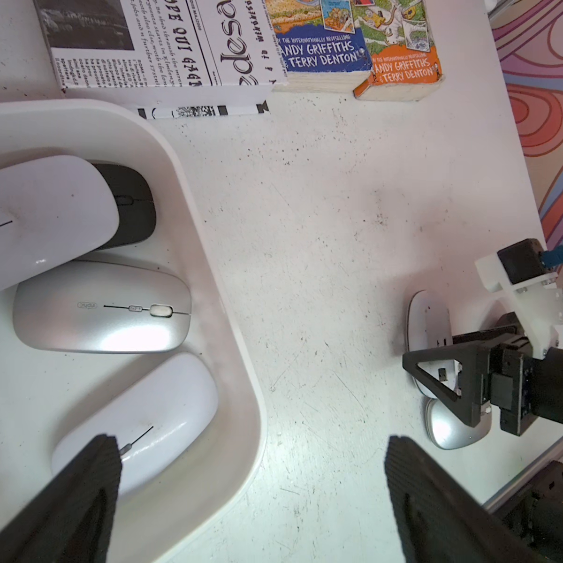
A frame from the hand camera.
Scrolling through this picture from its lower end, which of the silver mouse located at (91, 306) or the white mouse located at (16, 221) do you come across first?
the silver mouse

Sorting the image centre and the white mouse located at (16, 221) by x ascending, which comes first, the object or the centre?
the object

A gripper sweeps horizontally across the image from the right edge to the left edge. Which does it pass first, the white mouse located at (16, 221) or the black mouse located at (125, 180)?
the black mouse

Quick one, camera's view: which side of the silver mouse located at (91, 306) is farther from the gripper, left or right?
left

